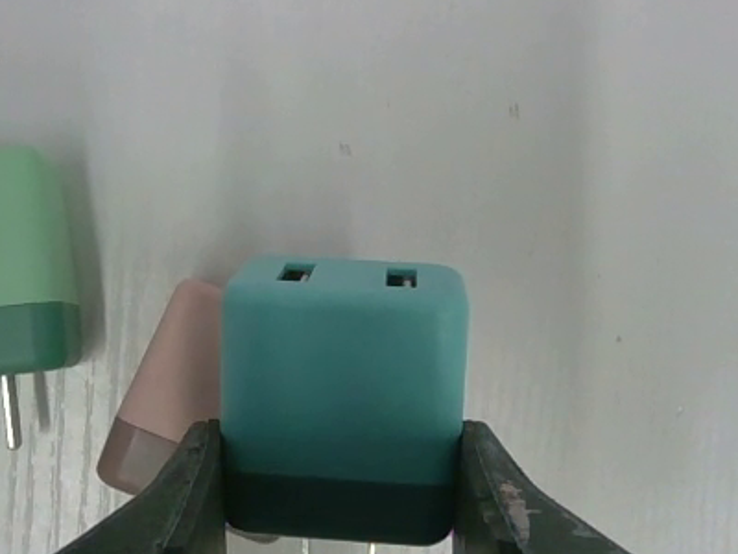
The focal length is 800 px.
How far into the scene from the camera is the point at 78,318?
0.562 feet

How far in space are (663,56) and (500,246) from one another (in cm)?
6.5

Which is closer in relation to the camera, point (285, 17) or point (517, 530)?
point (517, 530)

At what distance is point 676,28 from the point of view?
8.23 inches

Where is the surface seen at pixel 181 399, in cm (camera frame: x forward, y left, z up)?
(15.7, 3.7, -2.5)

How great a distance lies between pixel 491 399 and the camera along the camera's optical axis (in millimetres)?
195

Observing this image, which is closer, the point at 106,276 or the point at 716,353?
the point at 106,276

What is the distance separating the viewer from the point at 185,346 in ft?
0.523

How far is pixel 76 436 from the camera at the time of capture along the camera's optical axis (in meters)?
0.179

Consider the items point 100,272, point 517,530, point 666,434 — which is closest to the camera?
point 517,530

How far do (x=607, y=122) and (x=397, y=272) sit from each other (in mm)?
96

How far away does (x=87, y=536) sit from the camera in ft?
0.296

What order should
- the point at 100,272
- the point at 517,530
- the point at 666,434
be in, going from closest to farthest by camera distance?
1. the point at 517,530
2. the point at 100,272
3. the point at 666,434

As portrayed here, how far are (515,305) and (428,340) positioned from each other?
0.079 metres

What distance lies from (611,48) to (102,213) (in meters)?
0.131

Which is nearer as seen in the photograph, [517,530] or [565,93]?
[517,530]

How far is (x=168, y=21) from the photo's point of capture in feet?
0.617

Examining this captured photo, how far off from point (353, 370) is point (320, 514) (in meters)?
0.027

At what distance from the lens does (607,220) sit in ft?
0.666

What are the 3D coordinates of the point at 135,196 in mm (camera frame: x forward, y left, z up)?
(184, 54, 18)

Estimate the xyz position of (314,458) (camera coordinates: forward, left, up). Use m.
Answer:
(0.129, 0.009, -0.030)

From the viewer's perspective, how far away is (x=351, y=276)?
0.434 feet
